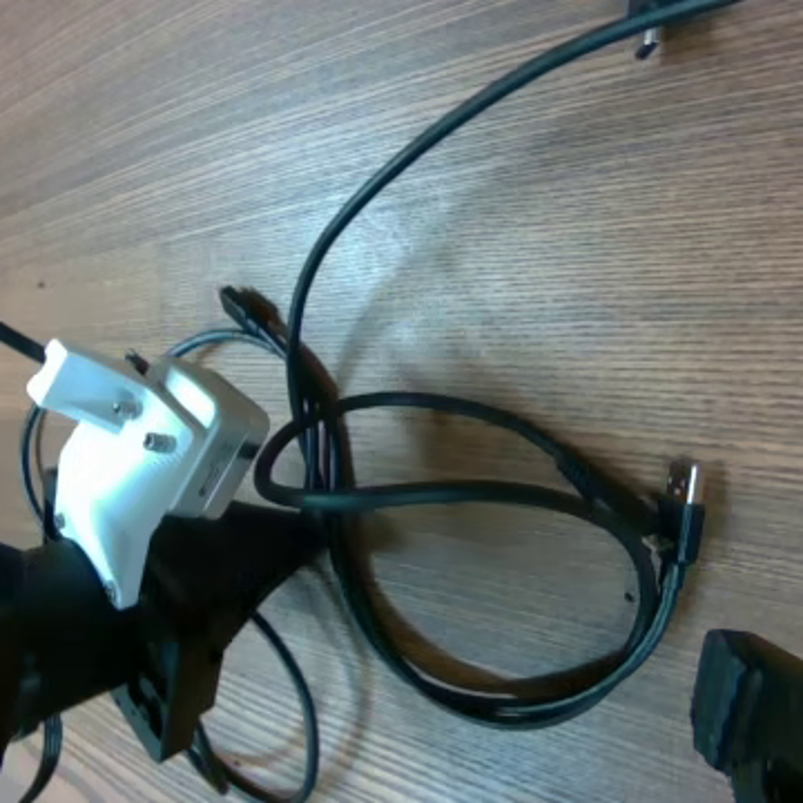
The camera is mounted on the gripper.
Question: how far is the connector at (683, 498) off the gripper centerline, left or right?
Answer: 9.9 centimetres to the right, roughly.

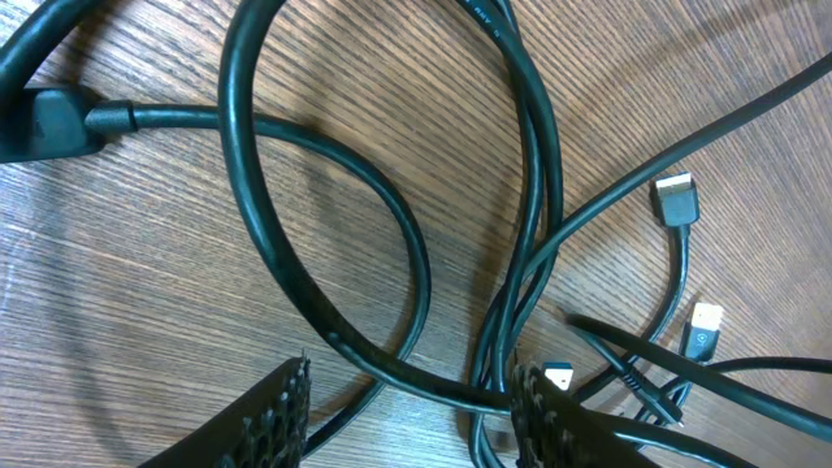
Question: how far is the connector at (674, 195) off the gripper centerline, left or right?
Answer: 10.5 centimetres to the right, roughly.

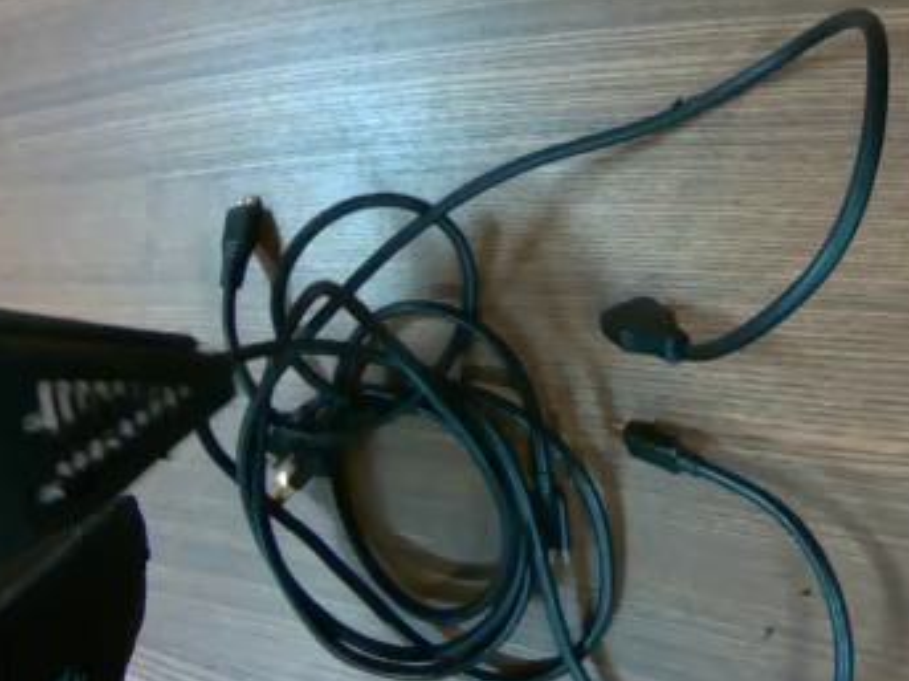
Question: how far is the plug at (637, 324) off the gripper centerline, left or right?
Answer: 2.5 centimetres to the right, roughly.

